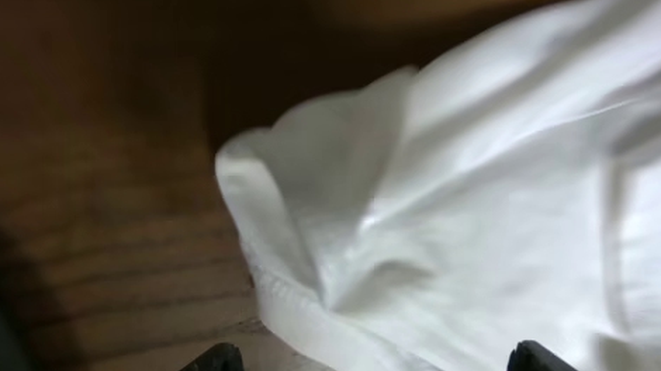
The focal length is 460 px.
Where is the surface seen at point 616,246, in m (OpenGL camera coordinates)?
(0.123, -0.026, -0.184)

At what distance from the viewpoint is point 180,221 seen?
0.170 m

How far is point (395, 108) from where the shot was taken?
0.563 feet

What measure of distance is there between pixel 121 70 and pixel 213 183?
47 mm

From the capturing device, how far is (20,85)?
159 mm

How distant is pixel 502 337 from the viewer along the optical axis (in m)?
0.186

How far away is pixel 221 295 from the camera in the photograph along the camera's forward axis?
0.572ft

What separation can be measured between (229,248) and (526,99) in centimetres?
12.7

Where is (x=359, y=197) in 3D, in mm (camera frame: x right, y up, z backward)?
(11, -5, -172)

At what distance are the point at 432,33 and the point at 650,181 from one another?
0.371ft

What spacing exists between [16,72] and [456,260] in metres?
0.166

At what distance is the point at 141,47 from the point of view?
162 mm

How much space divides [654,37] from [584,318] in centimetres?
12.3

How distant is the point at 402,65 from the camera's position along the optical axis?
0.174 m

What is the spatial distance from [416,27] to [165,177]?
10.8cm

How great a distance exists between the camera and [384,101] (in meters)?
0.172

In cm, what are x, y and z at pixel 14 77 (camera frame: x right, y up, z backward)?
(-10.1, 3.4, -15.8)

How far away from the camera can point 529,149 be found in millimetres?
179
